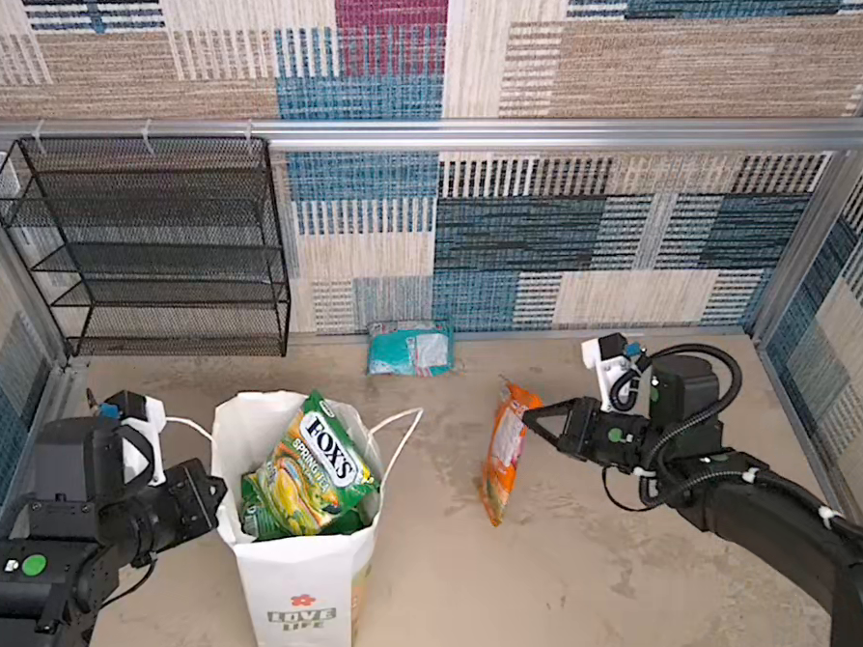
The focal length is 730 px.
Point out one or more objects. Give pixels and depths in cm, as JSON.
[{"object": "teal tissue pack", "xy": [389, 351], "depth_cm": 118.7}, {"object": "black wire shelf rack", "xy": [137, 245], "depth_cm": 112.5}]
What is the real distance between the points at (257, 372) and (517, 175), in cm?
50.6
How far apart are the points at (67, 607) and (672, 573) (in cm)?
77.1
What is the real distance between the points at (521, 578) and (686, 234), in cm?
60.8
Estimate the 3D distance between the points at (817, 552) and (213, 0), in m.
0.84
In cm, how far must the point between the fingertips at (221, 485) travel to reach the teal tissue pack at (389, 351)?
50.2
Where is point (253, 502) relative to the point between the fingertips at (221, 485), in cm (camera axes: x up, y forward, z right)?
-3.2, 11.3, 1.3
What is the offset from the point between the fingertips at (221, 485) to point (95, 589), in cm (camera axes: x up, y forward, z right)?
-4.7, -24.3, -3.4
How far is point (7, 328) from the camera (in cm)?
112.3
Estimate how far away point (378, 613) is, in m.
0.94
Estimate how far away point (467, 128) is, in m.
0.99
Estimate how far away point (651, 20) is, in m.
0.89
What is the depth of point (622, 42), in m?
0.91
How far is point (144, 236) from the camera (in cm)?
112.0
